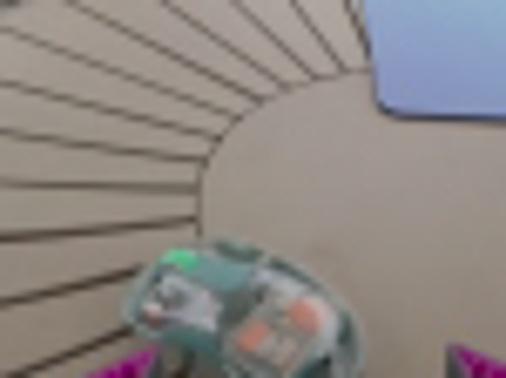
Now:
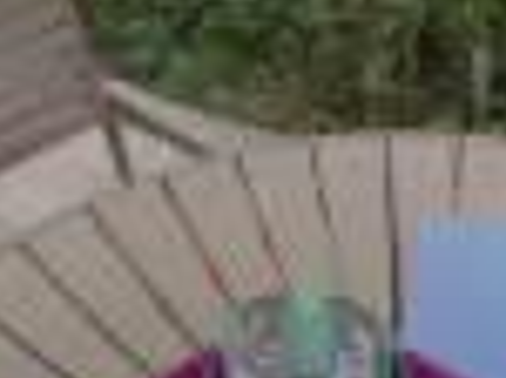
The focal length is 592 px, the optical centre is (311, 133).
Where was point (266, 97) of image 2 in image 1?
hidden
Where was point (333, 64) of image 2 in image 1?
out of view
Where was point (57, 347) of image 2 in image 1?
[42, 81]
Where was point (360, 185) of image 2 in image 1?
out of view
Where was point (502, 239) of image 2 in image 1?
out of view
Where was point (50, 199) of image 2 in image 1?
out of view
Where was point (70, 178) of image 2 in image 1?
out of view
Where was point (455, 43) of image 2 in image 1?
out of view
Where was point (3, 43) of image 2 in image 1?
out of view
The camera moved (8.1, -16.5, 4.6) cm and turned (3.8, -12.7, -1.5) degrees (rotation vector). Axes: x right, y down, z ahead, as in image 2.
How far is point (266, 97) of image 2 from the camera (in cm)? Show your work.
Match in image 1: hidden, so can't triangulate
Depth ≈ 216.4 cm
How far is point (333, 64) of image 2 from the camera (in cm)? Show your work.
Match in image 1: out of view, so can't triangulate
Depth ≈ 191.4 cm
